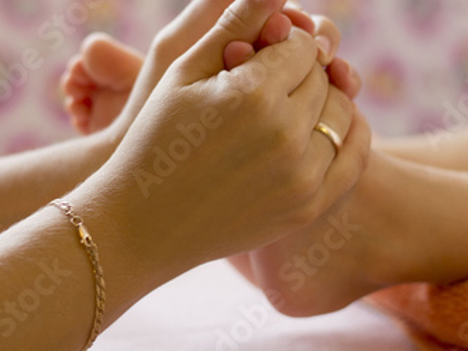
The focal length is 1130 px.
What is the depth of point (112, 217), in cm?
51.5
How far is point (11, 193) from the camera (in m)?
0.601
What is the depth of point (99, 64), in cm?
69.8
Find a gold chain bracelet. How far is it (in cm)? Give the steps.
Position in the image: (95, 267)
Endpoints: (69, 203), (96, 339)
Size in the image = sqrt((96 - 69)^2 + (339 - 203)^2) = 139 px
Actual size ≈ 6.2 cm
Distance from the camera = focal length * actual size / size in the image = 1130 * 6.2 / 139 = 50.4 cm
